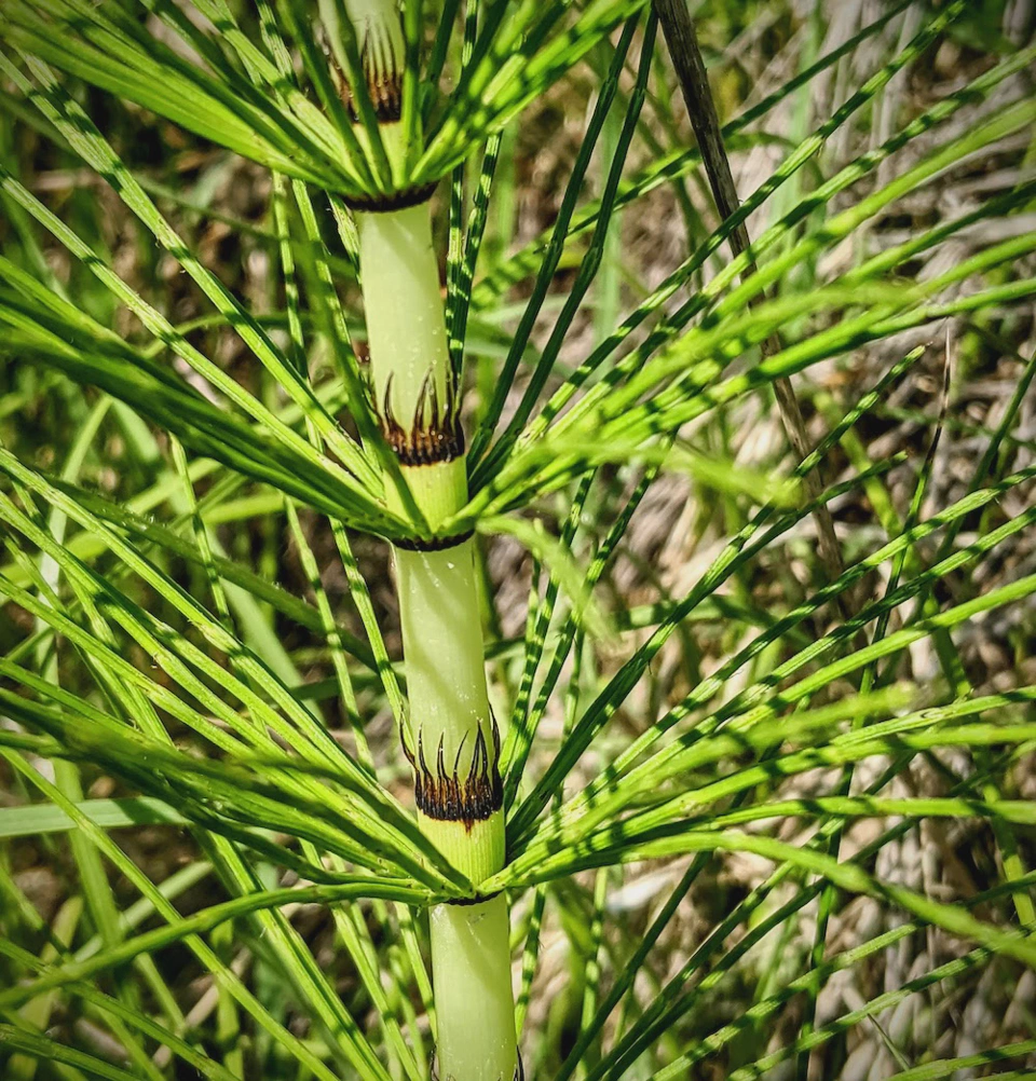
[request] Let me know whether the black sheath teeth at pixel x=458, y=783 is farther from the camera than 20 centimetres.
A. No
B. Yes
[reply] B
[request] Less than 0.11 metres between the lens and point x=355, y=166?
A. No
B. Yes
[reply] A
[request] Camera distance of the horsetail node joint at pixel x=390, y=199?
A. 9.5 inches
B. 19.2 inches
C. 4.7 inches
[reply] A
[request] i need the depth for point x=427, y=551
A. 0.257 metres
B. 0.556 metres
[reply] A
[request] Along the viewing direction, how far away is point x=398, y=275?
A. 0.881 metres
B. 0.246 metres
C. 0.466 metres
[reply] B
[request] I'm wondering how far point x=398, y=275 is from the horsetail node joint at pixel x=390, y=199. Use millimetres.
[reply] 10 millimetres
